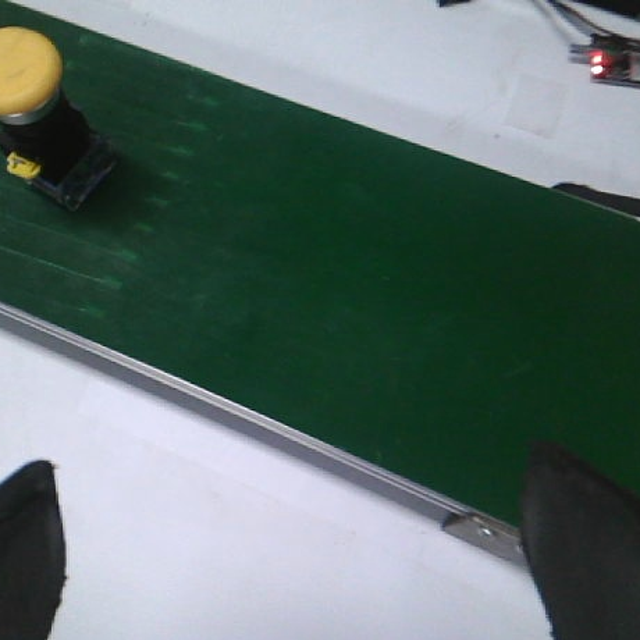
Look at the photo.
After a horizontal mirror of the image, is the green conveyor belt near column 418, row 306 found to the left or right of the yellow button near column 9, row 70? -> left
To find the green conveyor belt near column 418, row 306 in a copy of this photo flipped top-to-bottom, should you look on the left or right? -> right
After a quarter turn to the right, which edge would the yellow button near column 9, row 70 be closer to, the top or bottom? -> top
